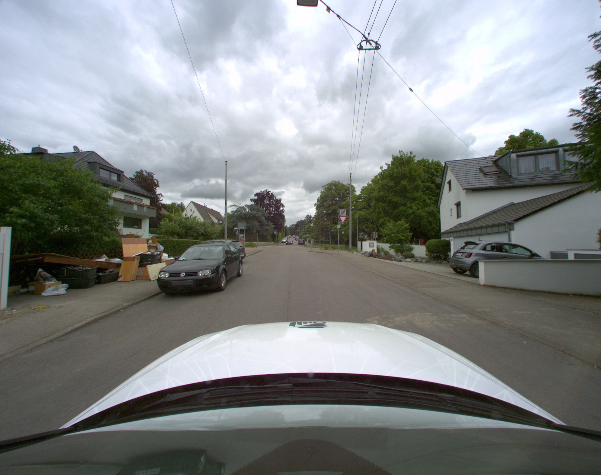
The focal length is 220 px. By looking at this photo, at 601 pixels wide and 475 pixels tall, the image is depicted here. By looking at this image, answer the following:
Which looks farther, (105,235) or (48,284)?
(105,235)

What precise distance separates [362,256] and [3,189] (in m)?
17.3

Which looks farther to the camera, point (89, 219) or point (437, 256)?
point (437, 256)

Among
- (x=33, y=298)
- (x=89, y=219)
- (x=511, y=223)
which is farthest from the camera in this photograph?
(x=511, y=223)

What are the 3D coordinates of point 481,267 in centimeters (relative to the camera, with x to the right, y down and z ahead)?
(557, 98, 707)

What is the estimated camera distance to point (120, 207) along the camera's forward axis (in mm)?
8324

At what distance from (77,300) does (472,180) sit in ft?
74.1

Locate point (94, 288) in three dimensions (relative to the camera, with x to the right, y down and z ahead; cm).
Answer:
(-629, 154, 671)

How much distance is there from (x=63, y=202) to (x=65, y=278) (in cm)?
215

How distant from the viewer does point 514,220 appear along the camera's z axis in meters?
10.6

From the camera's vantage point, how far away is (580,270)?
714 cm

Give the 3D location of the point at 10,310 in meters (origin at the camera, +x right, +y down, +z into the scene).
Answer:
(-6.03, 1.51, 4.60)

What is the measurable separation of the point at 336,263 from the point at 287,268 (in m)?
3.67

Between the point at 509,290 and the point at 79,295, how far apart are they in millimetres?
11940

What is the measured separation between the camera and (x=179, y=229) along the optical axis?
23.8m

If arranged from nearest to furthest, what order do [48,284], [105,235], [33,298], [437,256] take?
[33,298] < [48,284] < [105,235] < [437,256]

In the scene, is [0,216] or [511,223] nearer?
[0,216]

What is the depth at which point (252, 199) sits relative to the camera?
74282 millimetres

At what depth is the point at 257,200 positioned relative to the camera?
239 feet

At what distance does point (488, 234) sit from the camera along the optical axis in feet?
42.5

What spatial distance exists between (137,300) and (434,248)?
67.3 ft

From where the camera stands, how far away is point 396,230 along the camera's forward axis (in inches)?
977

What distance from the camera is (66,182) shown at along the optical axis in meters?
6.56
